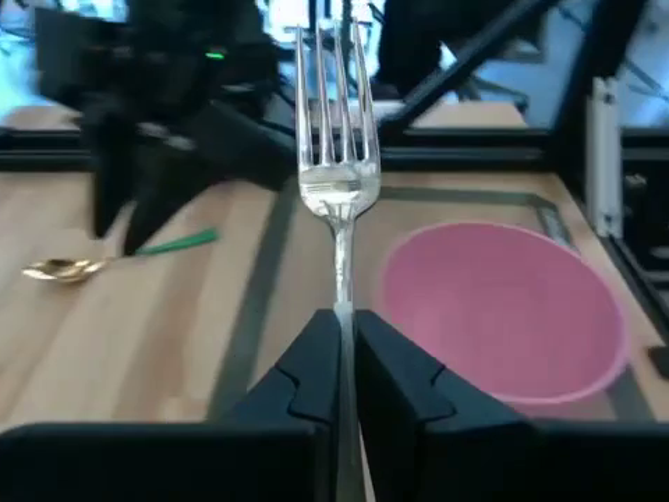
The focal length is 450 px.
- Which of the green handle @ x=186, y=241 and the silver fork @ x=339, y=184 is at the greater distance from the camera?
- The green handle.
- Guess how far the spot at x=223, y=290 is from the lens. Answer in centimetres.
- Somewhere near 39.4 centimetres.
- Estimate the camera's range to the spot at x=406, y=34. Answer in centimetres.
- About 177.6 centimetres.
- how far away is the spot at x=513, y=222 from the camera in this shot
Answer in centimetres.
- Somewhere near 46.2 centimetres.
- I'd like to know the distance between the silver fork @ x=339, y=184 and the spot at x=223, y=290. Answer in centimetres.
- Close to 30.2 centimetres.
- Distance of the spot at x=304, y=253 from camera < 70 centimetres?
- Yes.
